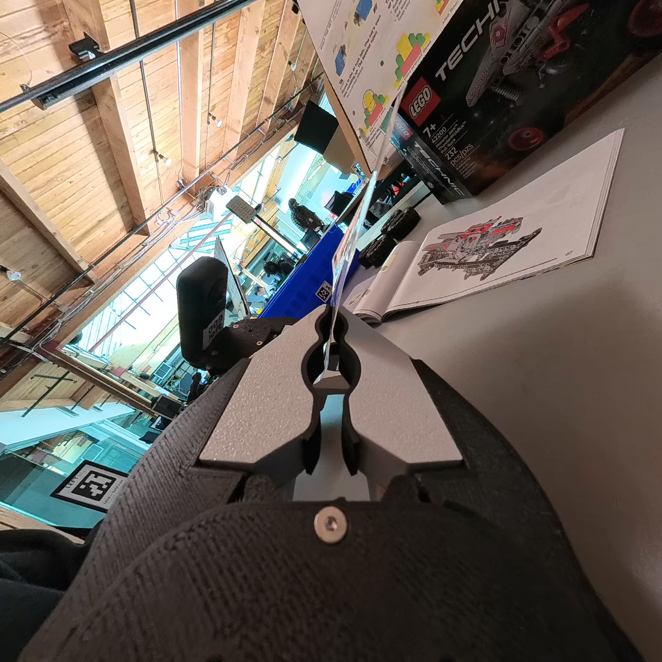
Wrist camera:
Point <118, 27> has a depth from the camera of 2644 millimetres.
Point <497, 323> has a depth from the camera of 171 millimetres.
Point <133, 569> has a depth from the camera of 44 millimetres.
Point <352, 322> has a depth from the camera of 114 millimetres.
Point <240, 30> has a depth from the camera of 4077 millimetres.
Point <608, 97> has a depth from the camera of 231 millimetres.
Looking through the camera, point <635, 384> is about 98 millimetres away.
